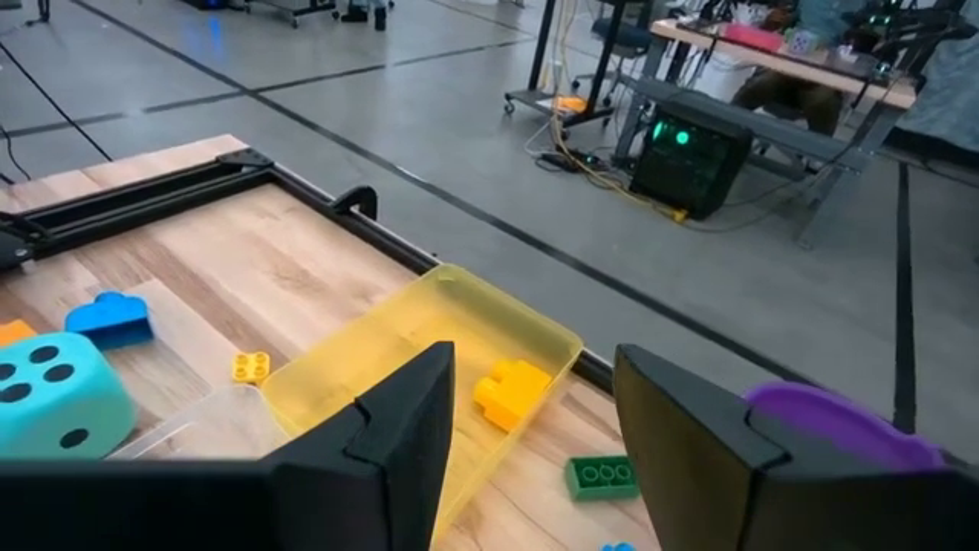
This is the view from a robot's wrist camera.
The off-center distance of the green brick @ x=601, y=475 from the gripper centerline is 8.8 centimeters right.
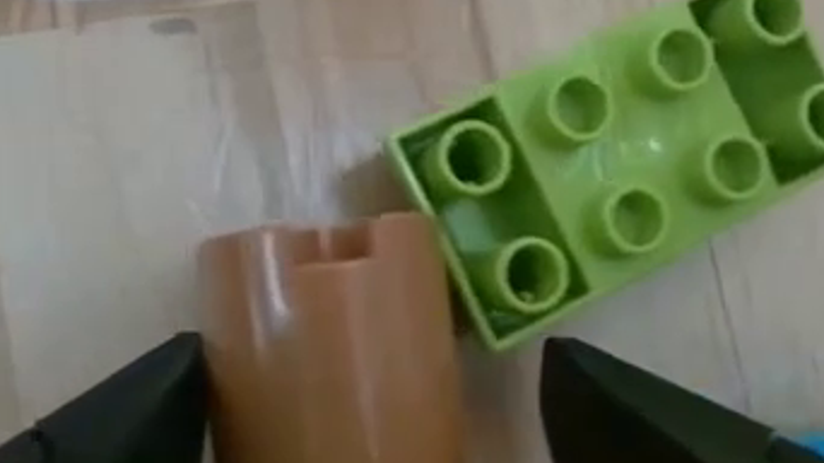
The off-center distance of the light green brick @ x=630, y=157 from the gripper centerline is 3.4 centimeters right.
